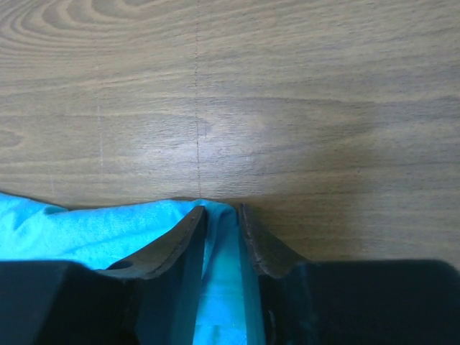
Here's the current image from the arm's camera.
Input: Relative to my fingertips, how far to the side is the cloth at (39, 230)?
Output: left 13 cm
